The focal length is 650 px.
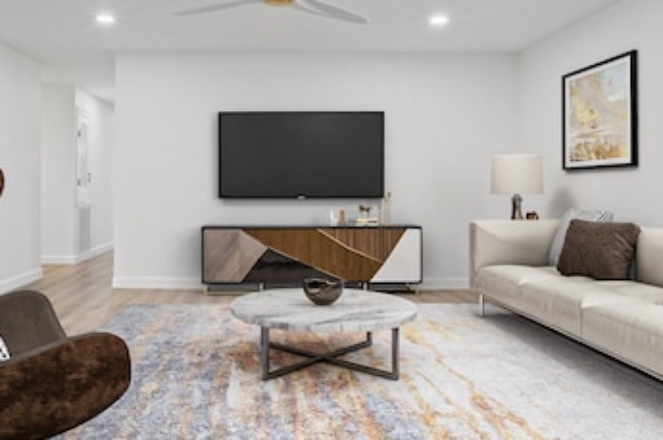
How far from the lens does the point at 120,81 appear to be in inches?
252

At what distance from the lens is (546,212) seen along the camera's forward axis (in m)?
6.51

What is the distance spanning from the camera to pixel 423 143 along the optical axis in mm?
6894

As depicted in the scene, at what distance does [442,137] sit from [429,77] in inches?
25.1

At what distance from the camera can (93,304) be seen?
18.3 ft

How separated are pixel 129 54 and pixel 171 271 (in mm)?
2271

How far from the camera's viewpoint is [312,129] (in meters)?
6.61

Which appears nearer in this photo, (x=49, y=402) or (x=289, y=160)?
(x=49, y=402)

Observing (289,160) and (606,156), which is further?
(289,160)

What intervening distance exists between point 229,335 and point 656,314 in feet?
8.41

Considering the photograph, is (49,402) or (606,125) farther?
(606,125)

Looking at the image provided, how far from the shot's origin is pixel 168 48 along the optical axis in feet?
20.7

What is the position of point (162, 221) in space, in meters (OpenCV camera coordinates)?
(-1.75, 0.02, 6.52)

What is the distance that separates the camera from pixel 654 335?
3044 millimetres

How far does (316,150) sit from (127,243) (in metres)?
2.15

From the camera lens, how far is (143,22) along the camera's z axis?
5.28 m

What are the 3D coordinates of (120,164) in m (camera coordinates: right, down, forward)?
(-2.17, -0.57, 6.41)

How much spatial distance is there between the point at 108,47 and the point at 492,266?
4.11m

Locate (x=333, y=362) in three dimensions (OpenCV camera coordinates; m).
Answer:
(0.00, 0.79, 3.66)

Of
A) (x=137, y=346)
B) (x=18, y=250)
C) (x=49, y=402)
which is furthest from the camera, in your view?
(x=18, y=250)

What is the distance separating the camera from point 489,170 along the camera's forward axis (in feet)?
22.9

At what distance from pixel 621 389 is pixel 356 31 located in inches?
145

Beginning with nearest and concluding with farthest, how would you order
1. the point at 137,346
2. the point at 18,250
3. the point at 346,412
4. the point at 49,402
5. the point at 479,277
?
1. the point at 49,402
2. the point at 346,412
3. the point at 137,346
4. the point at 479,277
5. the point at 18,250
